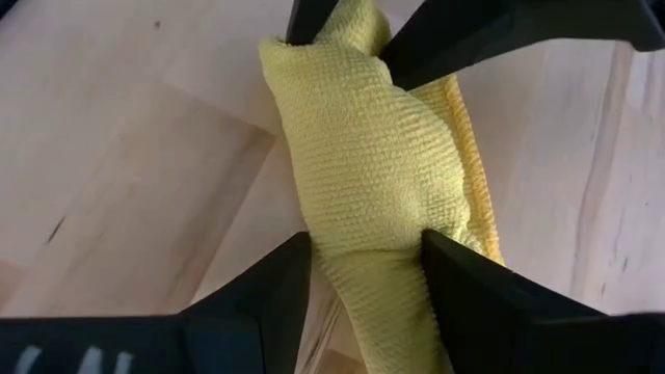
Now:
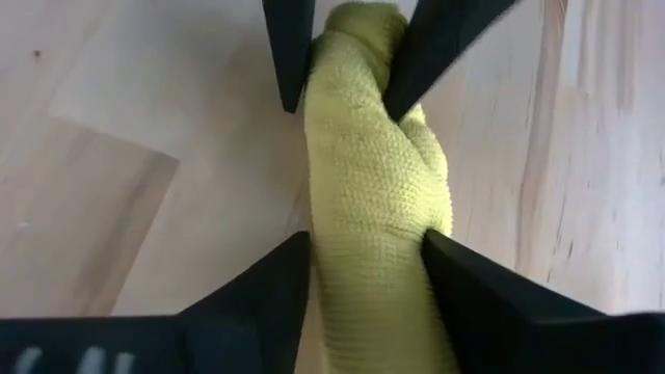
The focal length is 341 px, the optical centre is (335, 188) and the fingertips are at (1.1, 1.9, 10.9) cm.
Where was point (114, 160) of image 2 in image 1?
[221, 132]
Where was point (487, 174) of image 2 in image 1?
[549, 183]
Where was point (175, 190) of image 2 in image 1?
[270, 163]
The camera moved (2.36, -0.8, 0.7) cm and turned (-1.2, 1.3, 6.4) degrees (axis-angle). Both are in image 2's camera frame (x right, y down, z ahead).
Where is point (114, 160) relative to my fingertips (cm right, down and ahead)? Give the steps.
Match in image 1: (221, 132)
Lens distortion: small
Without the rotation = (221, 132) rotated by (1.2, -1.3, -6.4) degrees = (206, 138)
Parallax in x = 206 - 114 = 92 px
Pixels from centre = 206 - 335 = -129 px
Depth = (focal length * move right - pixels from centre * move ahead) / parallax = (341 * 2.36 - (-129) * 0.7) / 92 = (804.76 - (-90.3)) / 92 = 895.06 / 92 = 9.7 cm
Right of the camera = (x - centre x) * depth / focal length = (114 - 335) * 9.7 / 341 = -6.3 cm
Down from the camera = (y - centre y) * depth / focal length = (160 - 188) * 9.7 / 341 = -0.8 cm
From the fingertips = (right, down, depth) - fingertips = (-6.3, -0.8, 9.7) - (1.1, 1.9, 10.9) = (-7.4, -2.7, -1.2) cm
If I closed now, would that point be between the fingertips? no
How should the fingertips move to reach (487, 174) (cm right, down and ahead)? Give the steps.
Match in image 1: (549, 183)
Lens distortion: small
Without the rotation = (549, 183) rotated by (1.2, -1.3, -6.4) degrees = (536, 153)
Parallax in x = 536 - 487 = 49 px
Pixels from centre = 536 - 335 = 201 px
Depth = (focal length * move right - pixels from centre * move ahead) / parallax = (341 * 2.36 - 201 * 0.7) / 49 = (804.76 - 140.7) / 49 = 664.06 / 49 = 13.6 cm
Right of the camera = (x - centre x) * depth / focal length = (487 - 335) * 13.6 / 341 = 6.1 cm
Down from the camera = (y - centre y) * depth / focal length = (174 - 188) * 13.6 / 341 = -0.6 cm
From the fingertips = (right, down, depth) - fingertips = (6.1, -0.6, 13.6) - (1.1, 1.9, 10.9) = (5.0, -2.5, 2.7) cm
If I closed now, would that point be between the fingertips? no
